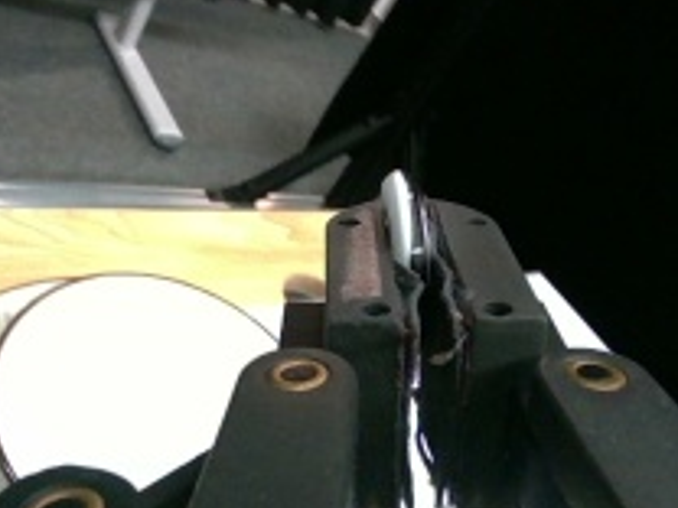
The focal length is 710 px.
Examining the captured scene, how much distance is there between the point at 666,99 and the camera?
1.187m

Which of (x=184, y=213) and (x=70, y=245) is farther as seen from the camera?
(x=184, y=213)

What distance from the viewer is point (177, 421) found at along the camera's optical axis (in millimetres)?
263

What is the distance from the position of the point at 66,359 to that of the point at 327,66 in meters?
2.315

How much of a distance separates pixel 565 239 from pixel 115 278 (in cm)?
116.2

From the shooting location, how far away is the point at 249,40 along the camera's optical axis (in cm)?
226.7

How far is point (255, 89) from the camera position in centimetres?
204.5

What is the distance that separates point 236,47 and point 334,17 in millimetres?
656

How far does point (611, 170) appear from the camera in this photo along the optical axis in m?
1.250

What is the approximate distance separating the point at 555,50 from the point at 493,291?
1363 mm

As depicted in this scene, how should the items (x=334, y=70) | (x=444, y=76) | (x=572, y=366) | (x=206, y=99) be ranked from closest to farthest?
(x=572, y=366)
(x=444, y=76)
(x=206, y=99)
(x=334, y=70)

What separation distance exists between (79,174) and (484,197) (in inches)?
31.97

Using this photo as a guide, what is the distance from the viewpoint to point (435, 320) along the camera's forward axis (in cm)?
9.1

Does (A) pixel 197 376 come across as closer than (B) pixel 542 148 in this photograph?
Yes

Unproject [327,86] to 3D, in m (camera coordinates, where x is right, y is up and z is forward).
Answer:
(-0.038, 0.554, 2.327)

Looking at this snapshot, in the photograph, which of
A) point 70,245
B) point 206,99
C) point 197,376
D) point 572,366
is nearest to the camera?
point 572,366

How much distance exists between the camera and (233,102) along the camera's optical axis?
192.4 centimetres

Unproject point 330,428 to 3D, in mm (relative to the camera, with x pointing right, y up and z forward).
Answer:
(-1, -16, 65)

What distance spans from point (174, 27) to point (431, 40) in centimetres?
92.9

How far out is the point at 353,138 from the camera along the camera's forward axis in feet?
5.163

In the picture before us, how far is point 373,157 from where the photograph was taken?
1.615 m

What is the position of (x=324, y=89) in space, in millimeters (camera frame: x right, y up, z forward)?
(-48, 538, 2302)
